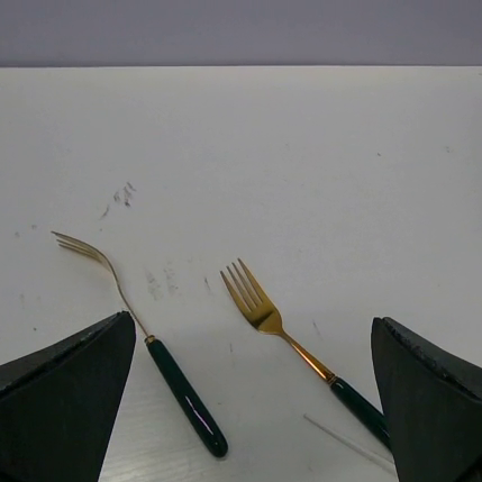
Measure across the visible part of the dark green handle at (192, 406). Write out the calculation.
Real size ≈ 8.5 cm
Endpoints: (151, 340), (223, 455)
Size in the image = √((223 - 151)² + (455 - 340)²) = 136 px
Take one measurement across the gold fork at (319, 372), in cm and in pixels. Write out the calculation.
Real size ≈ 16.3 cm
Endpoints: (227, 271), (386, 446)
Size in the image = √((386 - 227)² + (446 - 271)²) = 236 px
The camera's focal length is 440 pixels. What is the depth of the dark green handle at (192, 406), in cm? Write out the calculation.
Depth = focal length · real size / size in the image = 440 · 8.5 / 136 = 27.5 cm
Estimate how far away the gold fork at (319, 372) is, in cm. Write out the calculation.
Depth = focal length · real size / size in the image = 440 · 16.3 / 236 = 30.4 cm
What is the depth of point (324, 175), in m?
0.403
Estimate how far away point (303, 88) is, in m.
0.468
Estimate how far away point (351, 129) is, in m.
0.444
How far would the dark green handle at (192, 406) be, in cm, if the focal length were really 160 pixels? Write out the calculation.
Depth = focal length · real size / size in the image = 160 · 8.5 / 136 = 10.0 cm
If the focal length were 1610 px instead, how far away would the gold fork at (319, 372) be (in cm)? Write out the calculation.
Depth = focal length · real size / size in the image = 1610 · 16.3 / 236 = 111.2 cm
